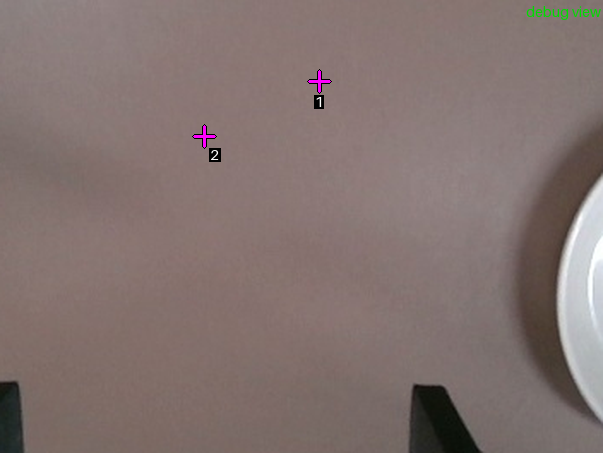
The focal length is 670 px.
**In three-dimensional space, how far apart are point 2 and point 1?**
6.7 cm

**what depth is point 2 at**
34.8 cm

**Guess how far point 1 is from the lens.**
34.9 cm

